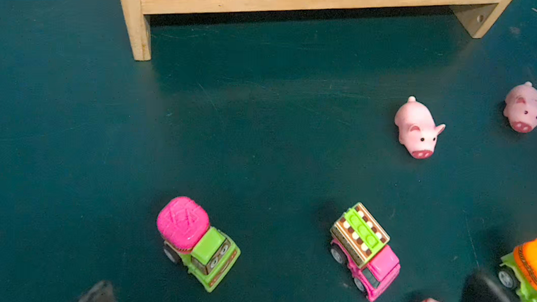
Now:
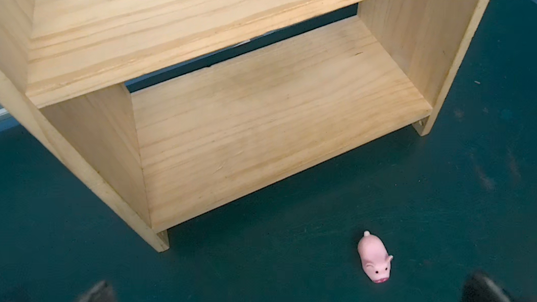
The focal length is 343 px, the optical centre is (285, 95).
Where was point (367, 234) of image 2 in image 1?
[412, 100]
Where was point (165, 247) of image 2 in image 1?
[146, 53]
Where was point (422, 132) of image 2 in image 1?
[475, 34]
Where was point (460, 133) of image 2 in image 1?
[515, 47]
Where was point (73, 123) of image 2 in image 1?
out of view
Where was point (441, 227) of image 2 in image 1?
[492, 124]
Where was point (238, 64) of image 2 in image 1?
out of view
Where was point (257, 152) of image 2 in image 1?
out of view
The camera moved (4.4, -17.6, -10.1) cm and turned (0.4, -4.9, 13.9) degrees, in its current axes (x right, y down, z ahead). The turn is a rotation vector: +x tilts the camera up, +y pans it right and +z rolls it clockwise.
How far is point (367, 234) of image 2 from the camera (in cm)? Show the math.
In image 1: (412, 100)
Lens distortion: small, but non-square pixels can throw off triangulation
Depth by eye ≈ 40.3 cm
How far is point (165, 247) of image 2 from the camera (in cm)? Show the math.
In image 1: (146, 53)
Lens distortion: small, but non-square pixels can throw off triangulation
Depth by eye ≈ 41.7 cm
